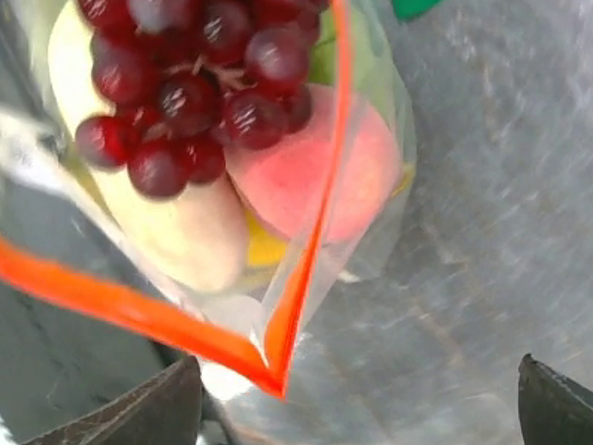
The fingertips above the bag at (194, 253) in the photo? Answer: no
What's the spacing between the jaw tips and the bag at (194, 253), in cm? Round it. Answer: about 10 centimeters
